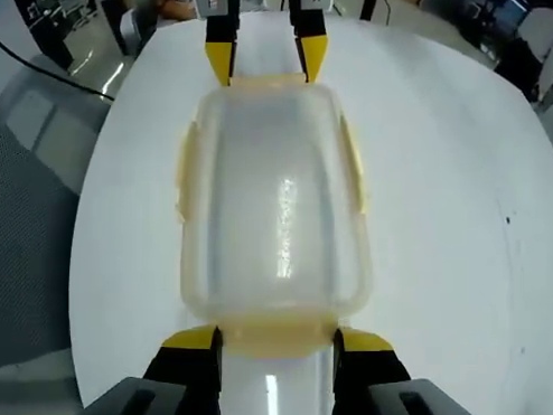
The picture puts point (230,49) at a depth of 15 cm.
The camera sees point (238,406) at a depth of 15 cm.
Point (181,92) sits 28 cm from the camera.
